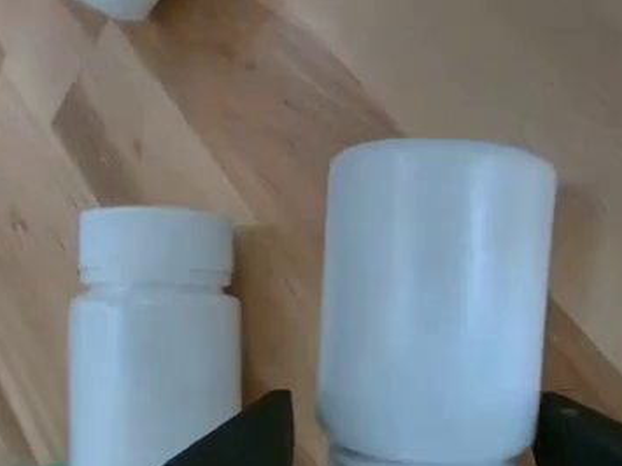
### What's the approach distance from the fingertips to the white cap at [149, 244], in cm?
2.5 cm

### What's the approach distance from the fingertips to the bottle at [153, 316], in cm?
2.0 cm

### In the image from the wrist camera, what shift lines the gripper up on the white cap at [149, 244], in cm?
Left 5.8 cm / up 2.7 cm

